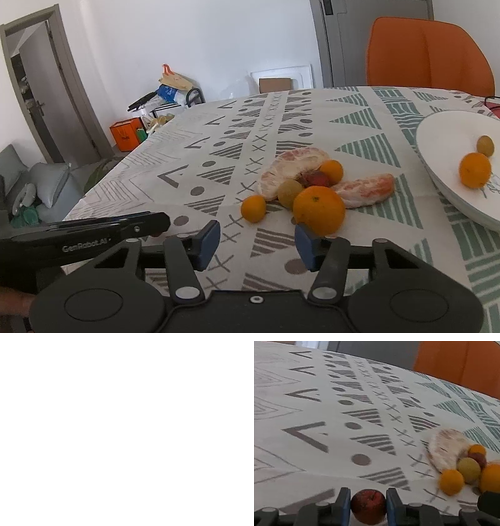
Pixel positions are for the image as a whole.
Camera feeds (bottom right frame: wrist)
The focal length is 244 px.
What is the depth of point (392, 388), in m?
0.396
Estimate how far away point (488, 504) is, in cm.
16.2
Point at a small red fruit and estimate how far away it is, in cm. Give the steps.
Pixel: (368, 506)
Edge pixels: (368, 489), (368, 525)
Size in pixels = 525 − 489 = 36 px
Physical size ≈ 2.0 cm
Distance from the camera = focal length × physical size ÷ size in pixels = 244 × 2.0 ÷ 36 = 13.6 cm
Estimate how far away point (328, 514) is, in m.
0.101
